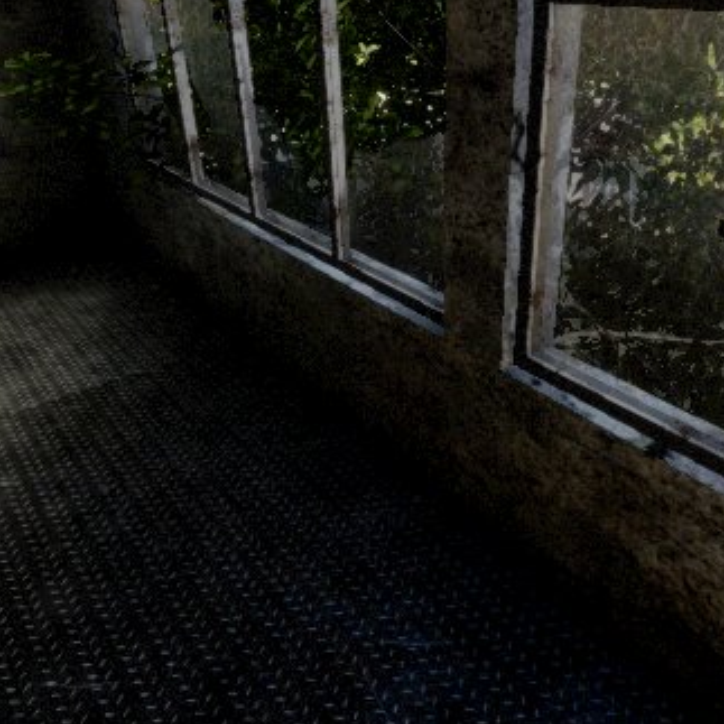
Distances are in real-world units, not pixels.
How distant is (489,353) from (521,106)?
3.08ft

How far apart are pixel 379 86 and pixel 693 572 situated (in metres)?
4.85

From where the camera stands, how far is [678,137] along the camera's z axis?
23.4 feet

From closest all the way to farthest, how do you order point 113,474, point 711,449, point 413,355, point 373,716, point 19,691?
point 711,449, point 373,716, point 19,691, point 413,355, point 113,474

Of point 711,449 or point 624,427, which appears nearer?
point 711,449

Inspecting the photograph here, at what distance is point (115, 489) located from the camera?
3748 mm

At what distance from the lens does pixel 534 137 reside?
2336 mm

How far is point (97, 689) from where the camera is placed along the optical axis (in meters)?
2.74

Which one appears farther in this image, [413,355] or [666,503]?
[413,355]

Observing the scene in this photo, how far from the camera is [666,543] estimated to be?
7.59 ft

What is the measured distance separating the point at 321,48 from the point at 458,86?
3.35 feet

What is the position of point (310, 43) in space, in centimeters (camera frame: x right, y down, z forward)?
(-37, -247, 558)

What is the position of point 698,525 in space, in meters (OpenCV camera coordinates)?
(1.07, 0.51, 2.18)

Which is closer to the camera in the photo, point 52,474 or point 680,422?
point 680,422

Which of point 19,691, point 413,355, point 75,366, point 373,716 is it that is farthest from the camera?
point 75,366

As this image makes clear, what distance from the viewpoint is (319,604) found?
3.00 meters

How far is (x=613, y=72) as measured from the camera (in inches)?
219

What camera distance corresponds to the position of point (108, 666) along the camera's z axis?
2.82 m

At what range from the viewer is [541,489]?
2786mm

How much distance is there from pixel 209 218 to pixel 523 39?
3023mm

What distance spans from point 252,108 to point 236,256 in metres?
0.95

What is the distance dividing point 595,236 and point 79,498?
4.38 metres

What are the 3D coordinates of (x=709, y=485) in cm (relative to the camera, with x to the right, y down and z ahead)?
(106, 37, 210)
